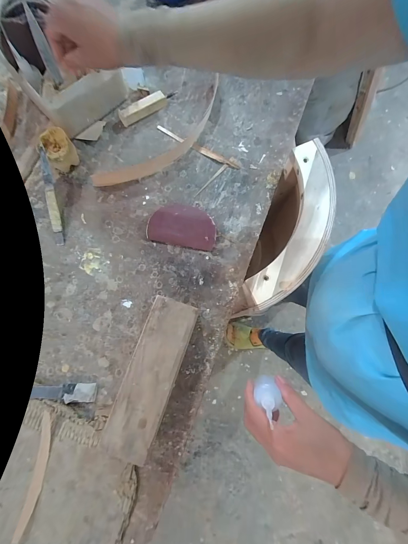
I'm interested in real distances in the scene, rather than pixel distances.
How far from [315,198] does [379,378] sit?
266 mm

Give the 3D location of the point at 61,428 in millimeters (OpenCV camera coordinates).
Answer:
(-214, 234, 355)

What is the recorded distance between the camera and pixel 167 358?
1.058ft

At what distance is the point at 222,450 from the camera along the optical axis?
108.5 centimetres

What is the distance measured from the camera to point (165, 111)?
1.564 ft

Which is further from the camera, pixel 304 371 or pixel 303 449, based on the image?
pixel 304 371

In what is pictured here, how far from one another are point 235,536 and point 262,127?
1.51 metres

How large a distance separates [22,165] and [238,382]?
3.738ft

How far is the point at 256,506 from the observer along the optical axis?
1.04m

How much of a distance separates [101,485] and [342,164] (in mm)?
1722

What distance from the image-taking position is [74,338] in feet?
1.28

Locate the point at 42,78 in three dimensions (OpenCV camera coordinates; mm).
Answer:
(-287, -344, 422)

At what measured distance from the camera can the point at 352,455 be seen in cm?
24.4

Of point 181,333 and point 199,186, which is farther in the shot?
point 199,186

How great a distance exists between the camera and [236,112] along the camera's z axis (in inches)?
18.95

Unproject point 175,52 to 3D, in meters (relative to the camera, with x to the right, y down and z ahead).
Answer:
(-0.034, -0.266, 0.288)

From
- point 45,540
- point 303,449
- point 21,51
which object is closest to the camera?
point 303,449

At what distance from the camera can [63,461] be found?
348mm

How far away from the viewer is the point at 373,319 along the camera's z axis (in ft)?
0.86

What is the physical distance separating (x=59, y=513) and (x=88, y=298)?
301 millimetres

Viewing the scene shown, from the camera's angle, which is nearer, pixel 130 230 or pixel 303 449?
pixel 303 449

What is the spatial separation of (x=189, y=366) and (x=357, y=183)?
1533 mm

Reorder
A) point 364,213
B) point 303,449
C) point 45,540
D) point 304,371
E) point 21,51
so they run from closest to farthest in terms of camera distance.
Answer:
point 303,449 < point 45,540 < point 21,51 < point 304,371 < point 364,213
